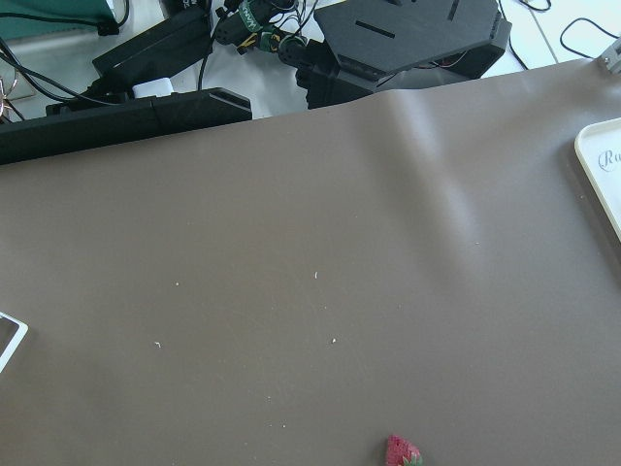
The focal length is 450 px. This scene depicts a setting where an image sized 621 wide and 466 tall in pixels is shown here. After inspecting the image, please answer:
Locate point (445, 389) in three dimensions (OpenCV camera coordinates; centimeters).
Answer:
(13.9, 15.9, 46.5)

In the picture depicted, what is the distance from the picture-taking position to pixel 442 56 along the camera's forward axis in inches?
22.68

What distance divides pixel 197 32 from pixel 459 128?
386 millimetres

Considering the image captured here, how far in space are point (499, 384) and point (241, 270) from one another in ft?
0.97

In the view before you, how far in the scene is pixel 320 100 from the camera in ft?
2.04

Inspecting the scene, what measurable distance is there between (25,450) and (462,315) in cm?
44.8

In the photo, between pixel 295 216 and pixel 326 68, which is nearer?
pixel 295 216

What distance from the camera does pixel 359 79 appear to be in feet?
1.85

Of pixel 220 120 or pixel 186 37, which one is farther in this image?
pixel 186 37

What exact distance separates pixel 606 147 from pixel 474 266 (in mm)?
252

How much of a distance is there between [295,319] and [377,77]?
314 mm

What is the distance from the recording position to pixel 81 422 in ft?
1.39

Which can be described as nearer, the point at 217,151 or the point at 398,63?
the point at 217,151

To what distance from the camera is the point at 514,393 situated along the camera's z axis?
470mm

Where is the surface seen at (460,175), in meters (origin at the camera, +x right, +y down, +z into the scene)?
(0.180, -0.073, 0.545)

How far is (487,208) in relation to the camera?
0.53m

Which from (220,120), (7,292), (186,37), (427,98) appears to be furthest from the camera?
(186,37)

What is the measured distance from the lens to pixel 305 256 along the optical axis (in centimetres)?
49.5

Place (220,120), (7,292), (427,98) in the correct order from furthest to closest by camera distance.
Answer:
1. (427,98)
2. (220,120)
3. (7,292)

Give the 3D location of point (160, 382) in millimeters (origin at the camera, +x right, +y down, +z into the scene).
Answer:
(-147, 143, 441)

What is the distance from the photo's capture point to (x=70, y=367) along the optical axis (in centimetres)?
43.8

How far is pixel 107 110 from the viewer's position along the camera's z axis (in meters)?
0.48

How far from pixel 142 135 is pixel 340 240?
25.8 centimetres
